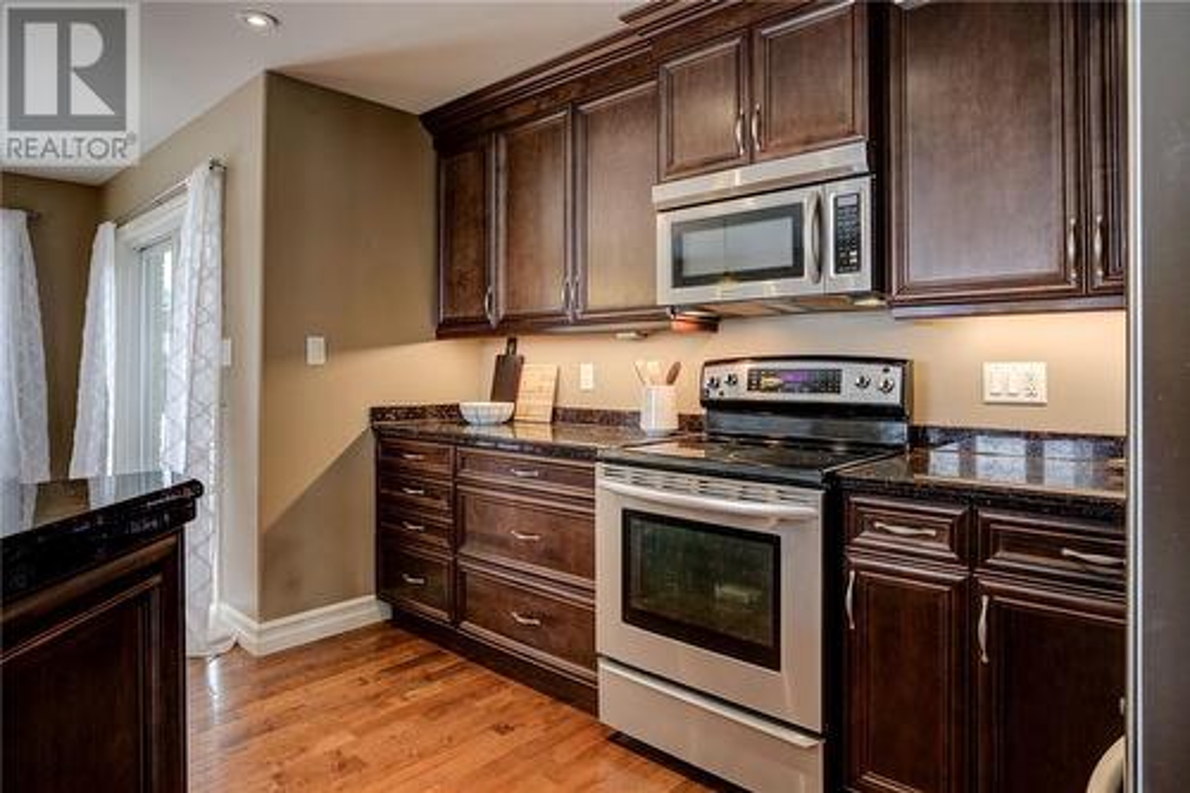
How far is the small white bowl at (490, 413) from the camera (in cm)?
341.4
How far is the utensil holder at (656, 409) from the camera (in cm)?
283.8
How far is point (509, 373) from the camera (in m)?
3.66
